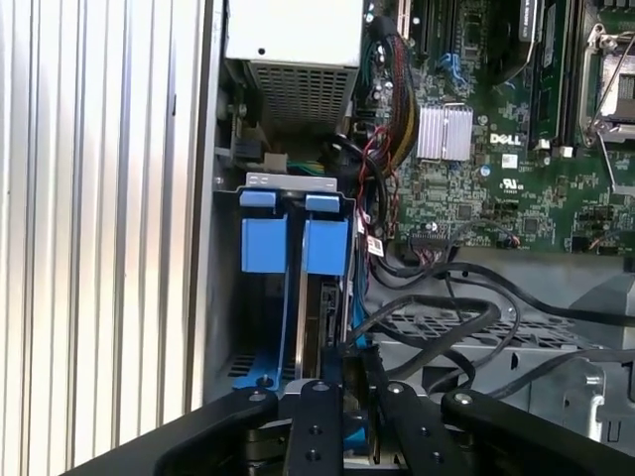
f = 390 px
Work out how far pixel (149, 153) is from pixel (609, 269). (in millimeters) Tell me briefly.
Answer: Pixel (149, 153) and pixel (609, 269) are 420 millimeters apart.
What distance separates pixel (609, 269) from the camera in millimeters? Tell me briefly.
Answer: The camera is separated from pixel (609, 269) by 348 millimeters.
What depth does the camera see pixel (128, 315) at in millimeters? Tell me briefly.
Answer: The depth of pixel (128, 315) is 340 millimeters.
